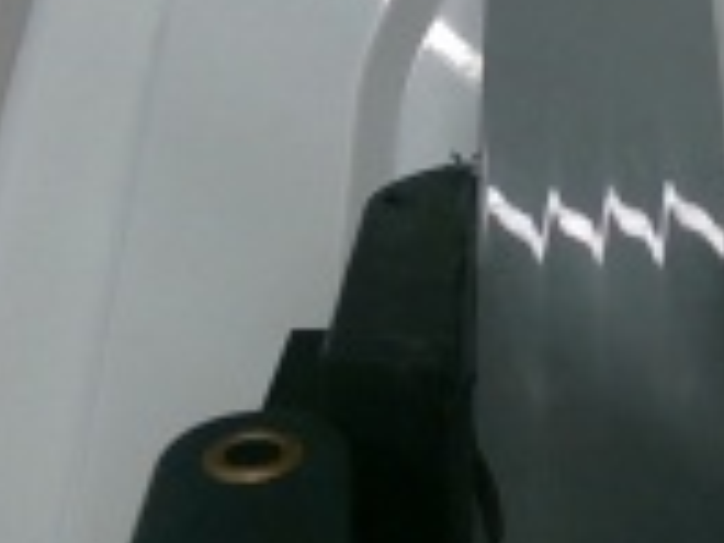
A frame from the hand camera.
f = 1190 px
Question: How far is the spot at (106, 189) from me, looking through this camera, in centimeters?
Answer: 16.6

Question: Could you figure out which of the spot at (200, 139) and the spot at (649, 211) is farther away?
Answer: spot at (200, 139)

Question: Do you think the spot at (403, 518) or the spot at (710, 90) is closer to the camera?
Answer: spot at (403, 518)

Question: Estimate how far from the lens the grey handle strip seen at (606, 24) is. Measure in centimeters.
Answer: 13.6

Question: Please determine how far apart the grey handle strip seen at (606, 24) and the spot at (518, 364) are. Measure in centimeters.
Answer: 4.9

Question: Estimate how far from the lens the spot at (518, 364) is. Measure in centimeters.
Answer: 10.8

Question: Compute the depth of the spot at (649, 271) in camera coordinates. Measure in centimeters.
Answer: 11.3

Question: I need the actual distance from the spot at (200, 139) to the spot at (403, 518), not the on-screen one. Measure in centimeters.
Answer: 9.6

